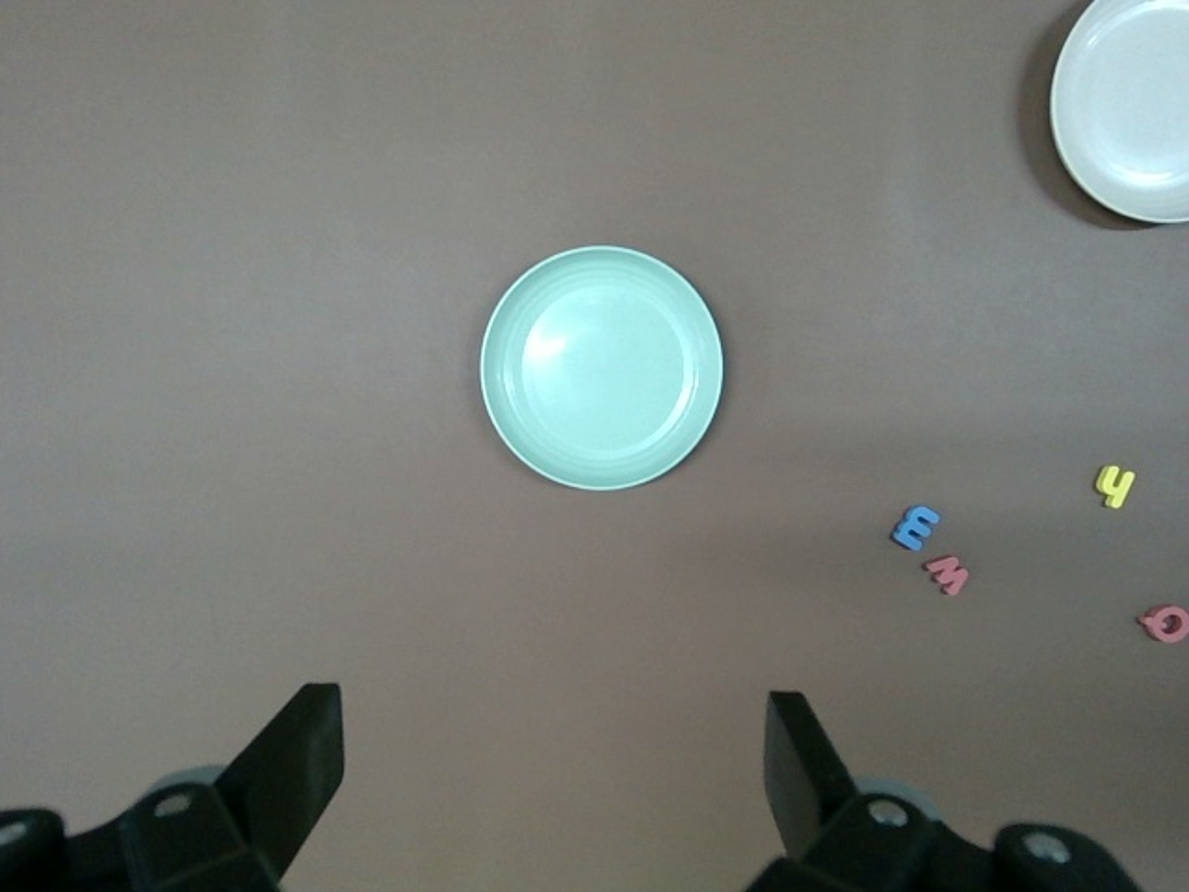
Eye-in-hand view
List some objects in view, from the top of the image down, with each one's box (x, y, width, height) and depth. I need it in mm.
white plate: [1052, 0, 137, 223], 574 mm
mint green plate: [481, 245, 242, 246], 611 mm
yellow letter: [1096, 465, 39, 44], 616 mm
blue letter: [892, 505, 48, 47], 623 mm
pink letter: [923, 556, 45, 41], 629 mm

